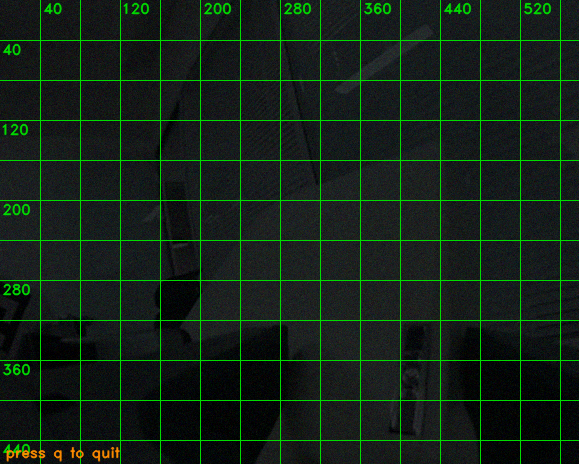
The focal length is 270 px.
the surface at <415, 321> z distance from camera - 3 inches
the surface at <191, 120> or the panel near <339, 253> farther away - the surface at <191, 120>
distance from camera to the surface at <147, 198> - 94 inches
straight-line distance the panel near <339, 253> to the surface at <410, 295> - 2 inches
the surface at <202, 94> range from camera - 57 inches
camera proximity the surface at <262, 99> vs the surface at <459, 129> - the surface at <459, 129>
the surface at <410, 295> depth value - 4 inches
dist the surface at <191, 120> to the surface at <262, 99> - 33 inches
